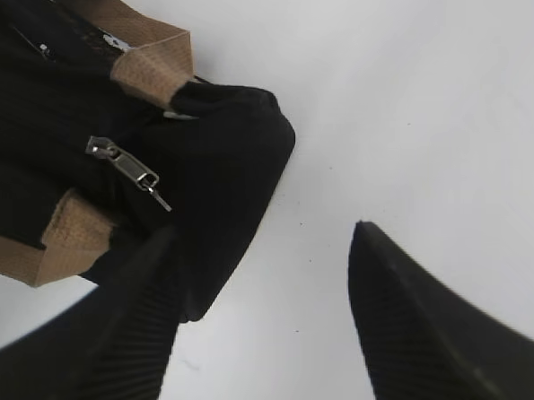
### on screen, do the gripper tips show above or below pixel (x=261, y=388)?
The gripper tips appear above pixel (x=261, y=388) in the camera image.

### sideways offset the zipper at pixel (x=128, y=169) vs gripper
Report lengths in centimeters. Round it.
5cm left or so.

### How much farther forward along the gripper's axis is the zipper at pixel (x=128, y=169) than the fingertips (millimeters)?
57mm from the fingertips.

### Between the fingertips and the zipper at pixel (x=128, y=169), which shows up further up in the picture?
The zipper at pixel (x=128, y=169) is further up in the picture.

